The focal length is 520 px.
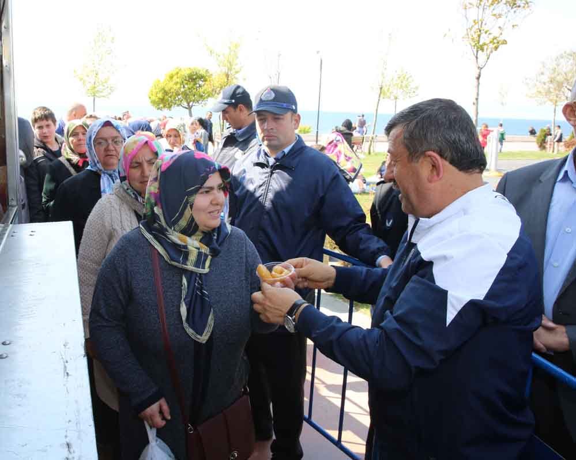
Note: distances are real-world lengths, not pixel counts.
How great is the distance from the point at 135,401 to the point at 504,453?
1438mm

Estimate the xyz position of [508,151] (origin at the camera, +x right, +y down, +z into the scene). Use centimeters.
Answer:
(1294, -462, 3039)

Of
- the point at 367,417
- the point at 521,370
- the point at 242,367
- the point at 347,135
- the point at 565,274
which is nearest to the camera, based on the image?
the point at 521,370

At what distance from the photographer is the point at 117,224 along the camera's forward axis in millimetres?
2768

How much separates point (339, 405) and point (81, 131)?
3326 mm

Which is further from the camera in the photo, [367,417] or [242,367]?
[367,417]

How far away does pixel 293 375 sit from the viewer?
3.07 m

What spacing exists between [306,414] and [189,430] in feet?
5.79

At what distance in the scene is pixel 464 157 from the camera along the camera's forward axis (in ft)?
5.34

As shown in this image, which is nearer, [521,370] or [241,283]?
[521,370]

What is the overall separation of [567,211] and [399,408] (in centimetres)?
116

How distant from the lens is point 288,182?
3.29 meters

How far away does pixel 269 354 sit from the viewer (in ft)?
10.0

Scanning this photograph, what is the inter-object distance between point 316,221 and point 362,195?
9.99 metres

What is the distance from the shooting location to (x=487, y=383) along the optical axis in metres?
1.57

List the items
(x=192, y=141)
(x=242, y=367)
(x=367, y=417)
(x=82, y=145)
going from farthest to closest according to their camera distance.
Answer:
1. (x=192, y=141)
2. (x=82, y=145)
3. (x=367, y=417)
4. (x=242, y=367)

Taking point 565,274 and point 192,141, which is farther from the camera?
point 192,141

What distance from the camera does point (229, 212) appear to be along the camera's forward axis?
11.8 feet

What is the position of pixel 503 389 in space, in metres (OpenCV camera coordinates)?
(0.66, 0.49, 1.59)

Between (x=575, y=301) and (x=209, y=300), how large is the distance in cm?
147

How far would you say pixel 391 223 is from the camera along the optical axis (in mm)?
3932

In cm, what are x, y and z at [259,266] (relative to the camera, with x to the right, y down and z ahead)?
(-12, 15, 217)

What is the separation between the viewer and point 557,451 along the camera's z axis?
6.78ft
